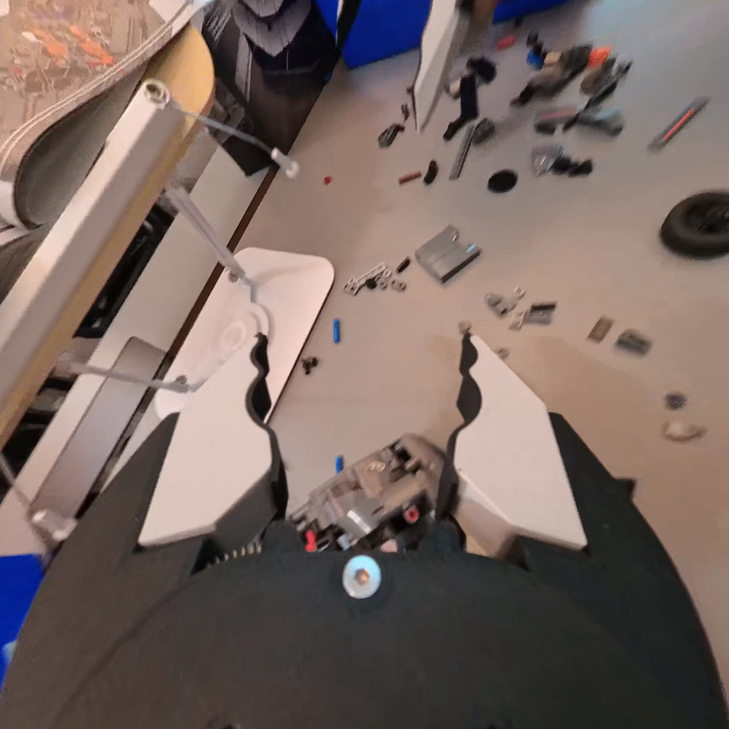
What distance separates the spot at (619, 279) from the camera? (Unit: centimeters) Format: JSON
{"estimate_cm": 21.5}
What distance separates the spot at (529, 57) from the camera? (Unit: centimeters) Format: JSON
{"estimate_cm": 30.3}
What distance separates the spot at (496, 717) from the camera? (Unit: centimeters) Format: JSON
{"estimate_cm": 3.7}
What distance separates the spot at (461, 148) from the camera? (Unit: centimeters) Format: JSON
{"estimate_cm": 30.2}
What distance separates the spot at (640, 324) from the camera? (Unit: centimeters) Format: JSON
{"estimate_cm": 20.2}
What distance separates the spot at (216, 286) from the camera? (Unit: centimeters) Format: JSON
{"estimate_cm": 38.3}
